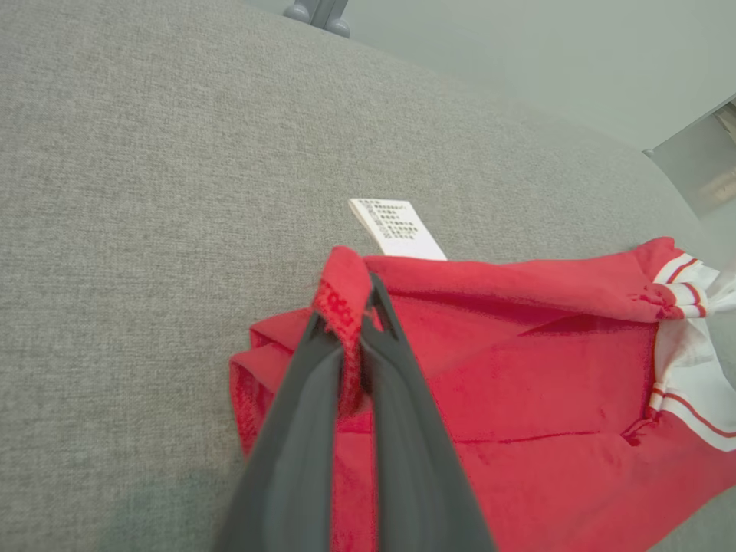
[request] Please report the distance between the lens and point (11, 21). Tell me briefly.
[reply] Roughly 163mm.
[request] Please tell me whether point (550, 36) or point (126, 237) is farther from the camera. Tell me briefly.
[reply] The farther one is point (550, 36).
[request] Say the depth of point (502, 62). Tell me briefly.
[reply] Point (502, 62) sits about 698mm away.
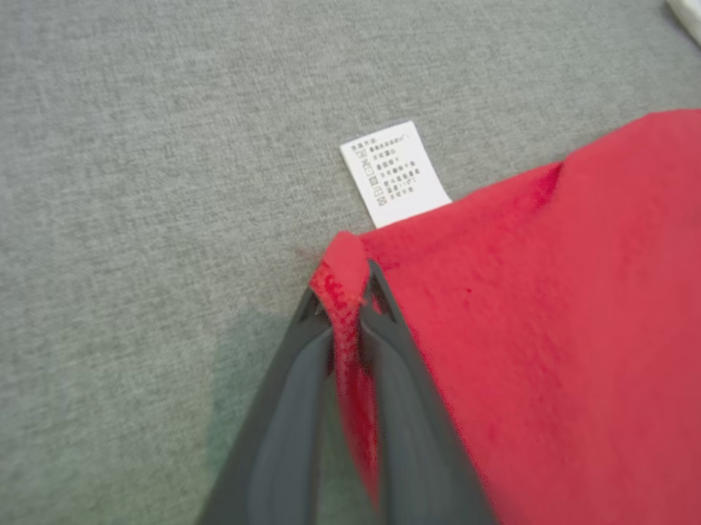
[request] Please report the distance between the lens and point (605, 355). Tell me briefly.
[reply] Roughly 108mm.
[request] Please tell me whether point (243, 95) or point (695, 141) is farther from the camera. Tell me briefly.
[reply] The farther one is point (695, 141).
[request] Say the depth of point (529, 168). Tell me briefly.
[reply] Point (529, 168) sits about 124mm away.
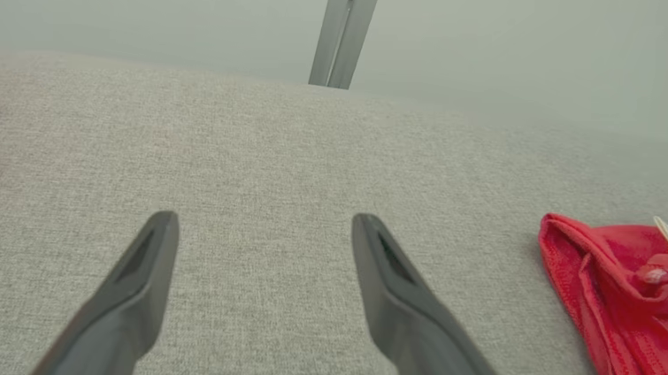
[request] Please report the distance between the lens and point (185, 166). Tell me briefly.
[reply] Roughly 268mm.
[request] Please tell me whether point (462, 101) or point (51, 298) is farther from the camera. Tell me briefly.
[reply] The farther one is point (462, 101).
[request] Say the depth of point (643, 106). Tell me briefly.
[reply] Point (643, 106) sits about 944mm away.
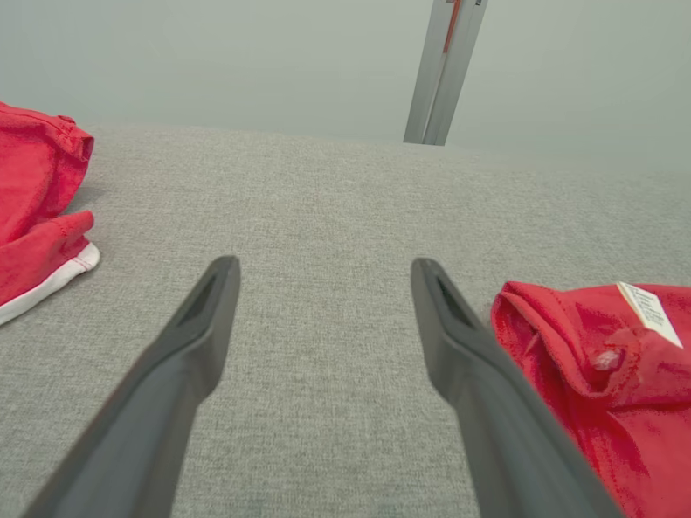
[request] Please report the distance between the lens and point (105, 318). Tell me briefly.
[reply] Roughly 205mm.
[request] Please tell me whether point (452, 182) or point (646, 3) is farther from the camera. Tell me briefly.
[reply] The farther one is point (646, 3).
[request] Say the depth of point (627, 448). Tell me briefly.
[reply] Point (627, 448) sits about 186mm away.
